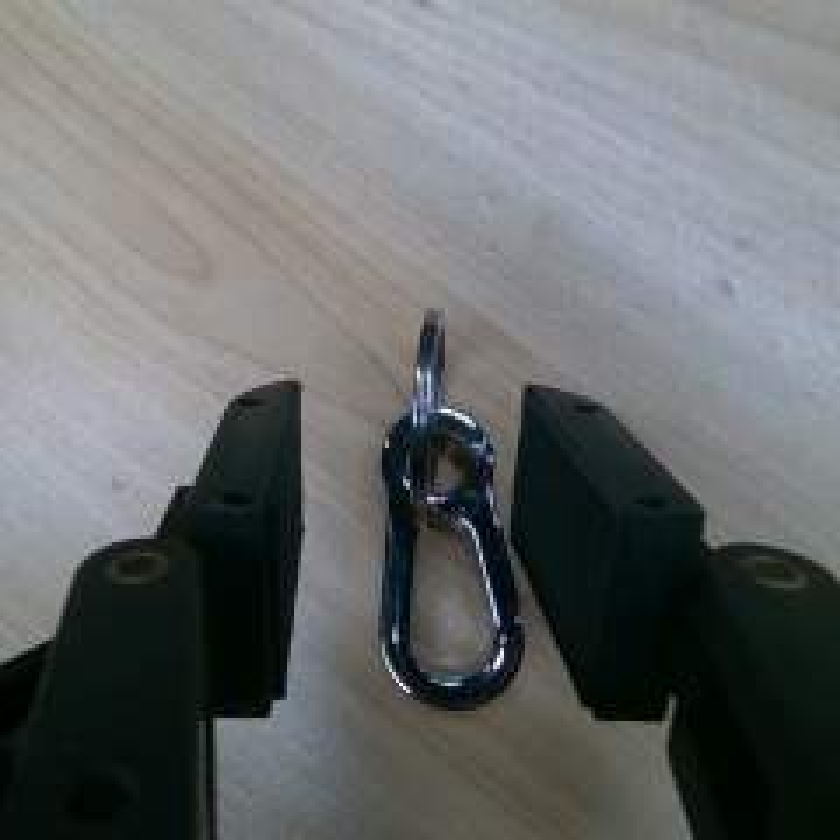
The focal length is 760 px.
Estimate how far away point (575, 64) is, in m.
0.13
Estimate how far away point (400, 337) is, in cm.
13.1
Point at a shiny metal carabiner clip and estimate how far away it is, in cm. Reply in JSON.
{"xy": [460, 509], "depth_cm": 12.7}
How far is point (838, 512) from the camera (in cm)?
11.9
